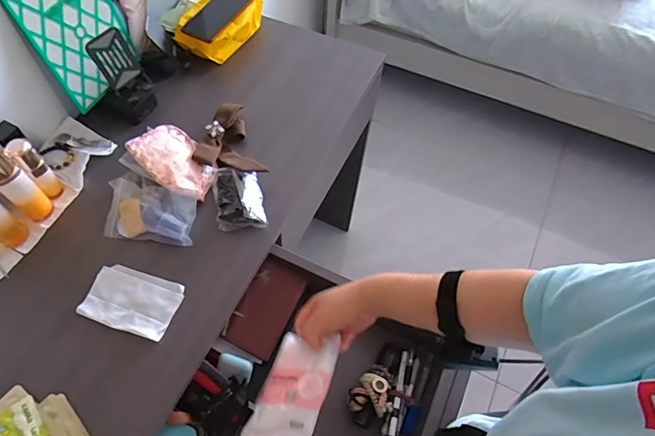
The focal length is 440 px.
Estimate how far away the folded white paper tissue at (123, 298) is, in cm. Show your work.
Edge pixels: (90, 287), (174, 314)
Real span ≈ 13.3 cm
Span in pixels = √((174 − 90)² + (314 − 287)²) = 88 px
Depth = focal length × real span / span in pixels = 440 × 13.3 / 88 = 66.5 cm
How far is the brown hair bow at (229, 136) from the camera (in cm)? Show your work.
Edge pixels: (220, 106), (268, 171)
Real span ≈ 14.4 cm
Span in pixels = √((268 − 220)² + (171 − 106)²) = 81 px
Depth = focal length × real span / span in pixels = 440 × 14.4 / 81 = 78.2 cm
